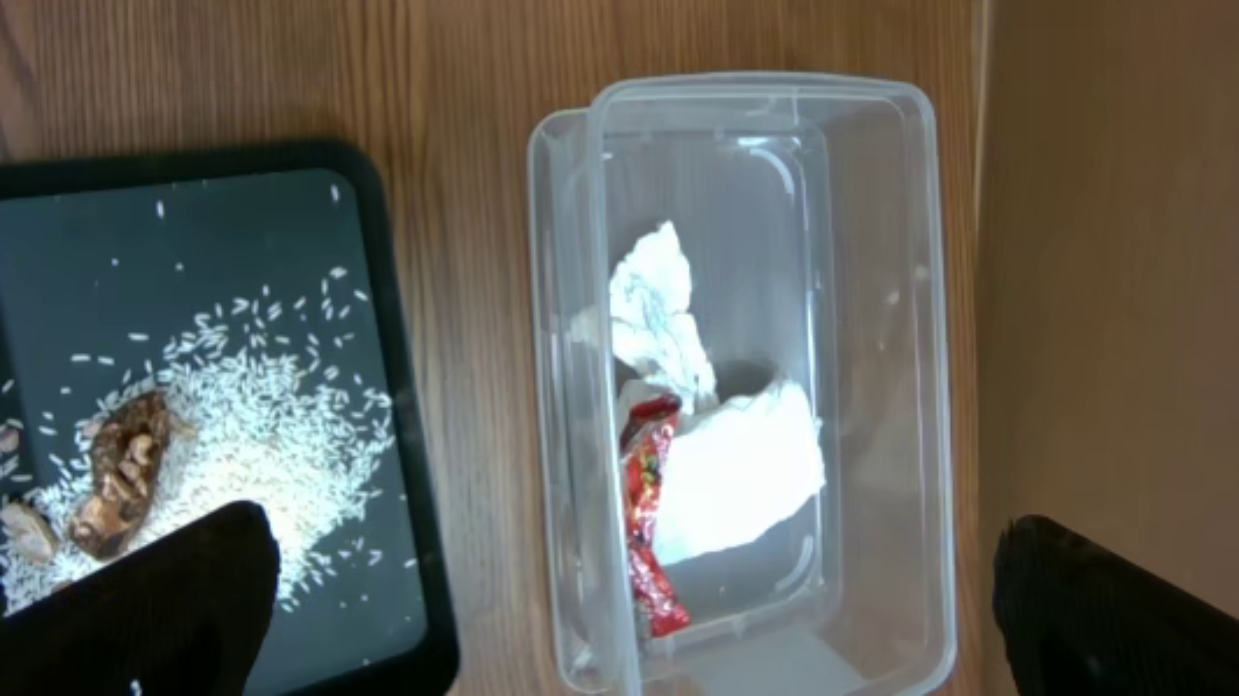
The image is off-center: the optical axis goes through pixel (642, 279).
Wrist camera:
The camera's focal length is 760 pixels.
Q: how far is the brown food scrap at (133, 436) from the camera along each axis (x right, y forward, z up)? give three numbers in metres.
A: (-0.217, 0.320, -0.067)
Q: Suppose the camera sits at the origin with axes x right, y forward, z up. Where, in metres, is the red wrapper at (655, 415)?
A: (0.006, 0.378, -0.068)
